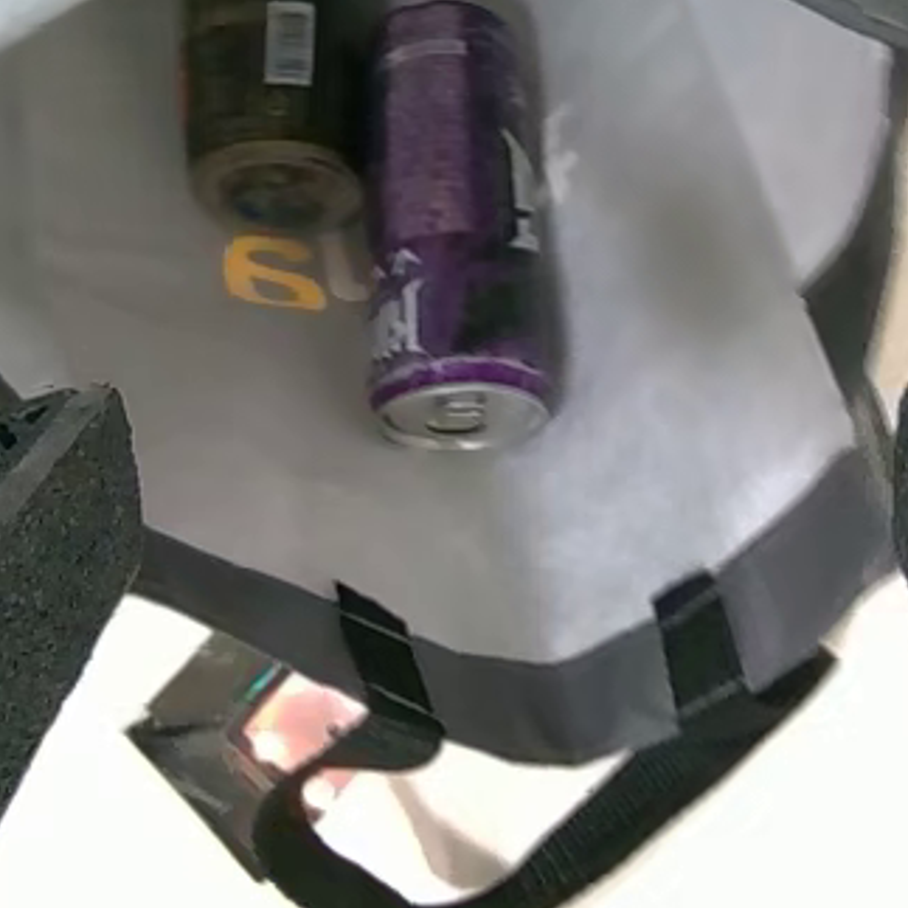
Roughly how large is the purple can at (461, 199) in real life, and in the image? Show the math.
True size ≈ 15.8 cm
Edge pixels: (459, 1), (465, 448)
Size in pixels = √((465 − 459)² + (448 − 1)²) = 447 px
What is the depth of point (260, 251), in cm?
38.3
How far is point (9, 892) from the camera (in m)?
0.347
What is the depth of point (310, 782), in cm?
34.7
